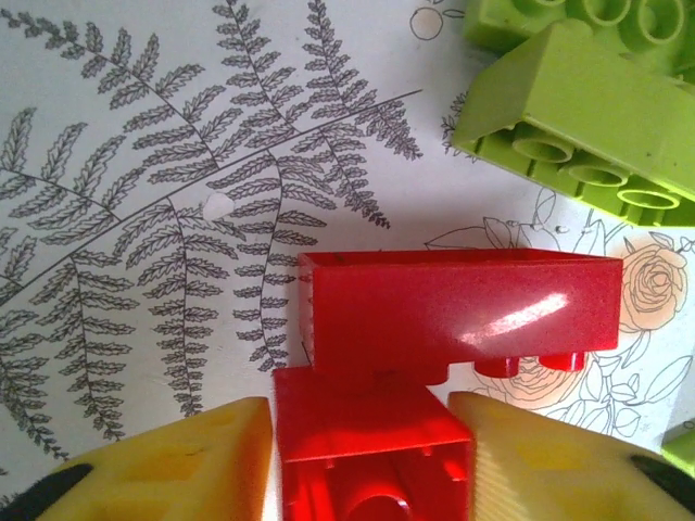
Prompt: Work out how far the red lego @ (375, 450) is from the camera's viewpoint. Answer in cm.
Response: 6.8 centimetres

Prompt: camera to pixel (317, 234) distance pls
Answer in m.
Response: 0.103 metres

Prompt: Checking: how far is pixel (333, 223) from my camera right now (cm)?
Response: 10.4 centimetres

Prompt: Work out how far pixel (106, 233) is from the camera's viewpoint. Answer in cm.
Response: 9.3 centimetres

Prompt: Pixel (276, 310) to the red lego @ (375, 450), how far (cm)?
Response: 4.5 centimetres

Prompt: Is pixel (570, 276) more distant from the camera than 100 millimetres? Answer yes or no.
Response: no

